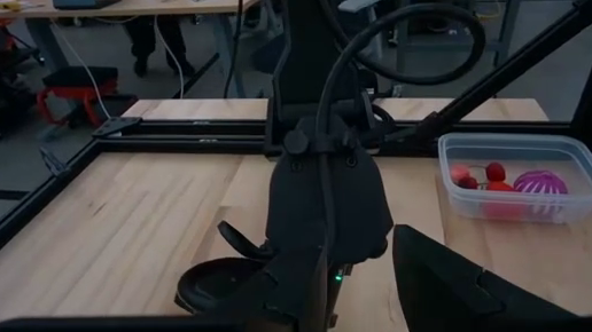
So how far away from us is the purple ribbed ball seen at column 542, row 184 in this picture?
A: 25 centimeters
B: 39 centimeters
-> B
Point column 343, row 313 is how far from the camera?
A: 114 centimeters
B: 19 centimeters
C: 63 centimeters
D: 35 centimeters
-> D
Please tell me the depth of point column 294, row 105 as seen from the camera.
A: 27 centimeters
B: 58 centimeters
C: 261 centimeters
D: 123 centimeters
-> A
